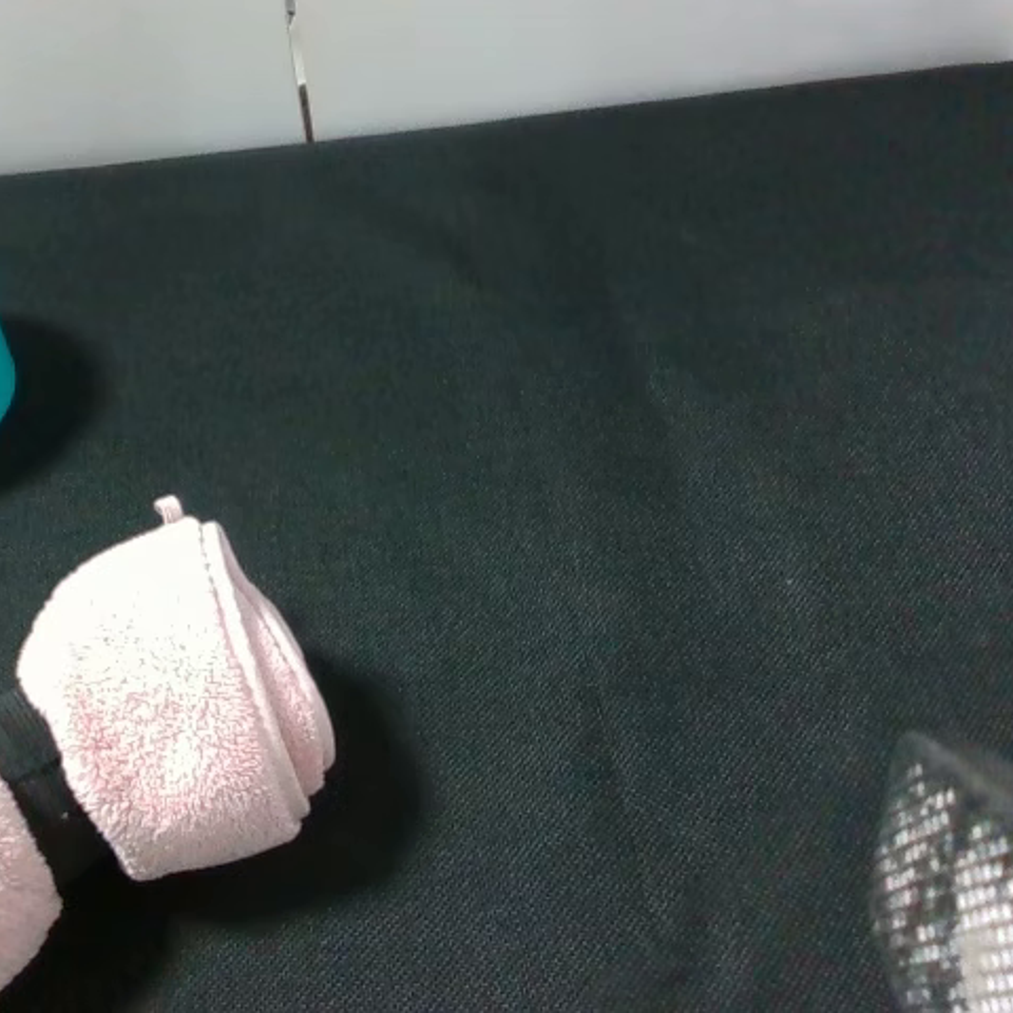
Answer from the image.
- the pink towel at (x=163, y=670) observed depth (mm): 364
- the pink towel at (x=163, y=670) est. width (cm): 7.6
